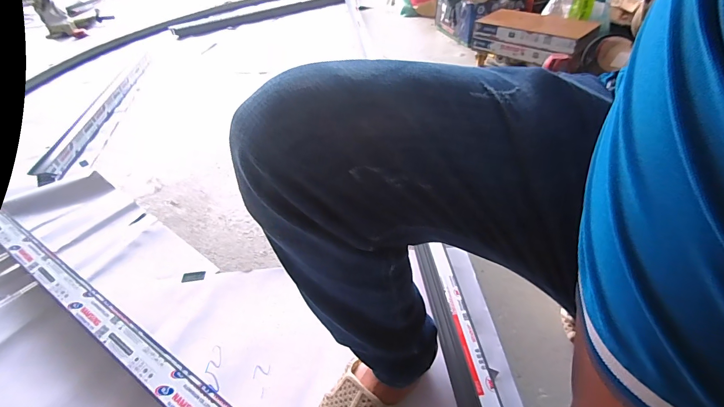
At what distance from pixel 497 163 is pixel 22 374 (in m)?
0.929

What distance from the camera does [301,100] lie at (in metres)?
0.246

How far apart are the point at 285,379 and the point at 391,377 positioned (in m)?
0.232

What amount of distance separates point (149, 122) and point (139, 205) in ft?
2.055

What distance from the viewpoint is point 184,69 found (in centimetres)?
191.8

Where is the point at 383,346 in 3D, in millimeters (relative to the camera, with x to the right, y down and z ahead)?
(27, 182, 442)

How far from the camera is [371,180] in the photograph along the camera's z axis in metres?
0.268

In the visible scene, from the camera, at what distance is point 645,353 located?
0.149 meters

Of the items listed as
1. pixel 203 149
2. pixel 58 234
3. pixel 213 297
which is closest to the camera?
pixel 213 297

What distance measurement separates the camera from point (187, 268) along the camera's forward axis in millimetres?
829

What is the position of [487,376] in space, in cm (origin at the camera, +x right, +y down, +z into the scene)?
(18.0, 24.8, 49.8)

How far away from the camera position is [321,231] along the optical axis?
0.933 feet

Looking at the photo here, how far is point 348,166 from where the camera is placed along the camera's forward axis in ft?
0.846

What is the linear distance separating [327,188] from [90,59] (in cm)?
247.6

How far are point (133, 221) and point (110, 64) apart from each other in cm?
157.6

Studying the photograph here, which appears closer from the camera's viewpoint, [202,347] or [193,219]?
[202,347]

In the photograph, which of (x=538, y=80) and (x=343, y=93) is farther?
(x=538, y=80)

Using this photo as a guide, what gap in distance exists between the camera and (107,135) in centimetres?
137.9

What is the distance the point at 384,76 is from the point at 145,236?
89.0cm

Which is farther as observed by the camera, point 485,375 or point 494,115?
point 485,375

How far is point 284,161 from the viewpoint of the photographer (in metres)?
0.252

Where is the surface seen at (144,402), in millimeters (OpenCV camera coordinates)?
(-391, 358, 625)

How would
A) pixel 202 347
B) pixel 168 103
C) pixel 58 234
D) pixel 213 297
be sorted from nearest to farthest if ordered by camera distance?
pixel 202 347 < pixel 213 297 < pixel 58 234 < pixel 168 103
